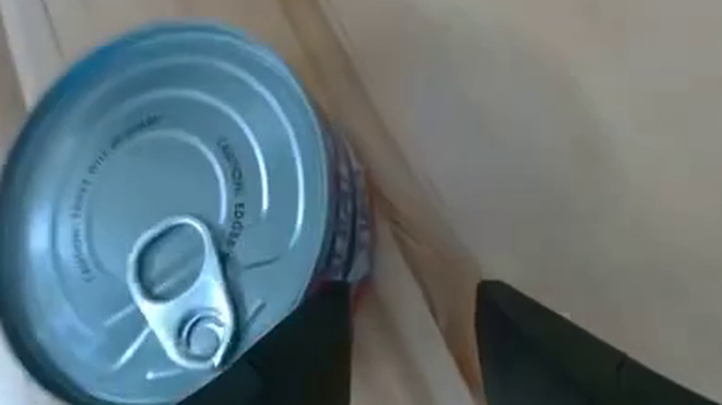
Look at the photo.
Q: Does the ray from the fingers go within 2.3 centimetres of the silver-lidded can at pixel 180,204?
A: No
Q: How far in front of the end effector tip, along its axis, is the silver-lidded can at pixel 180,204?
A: The fingertips would come level with the silver-lidded can at pixel 180,204 after a forward move of 0.018 metres.
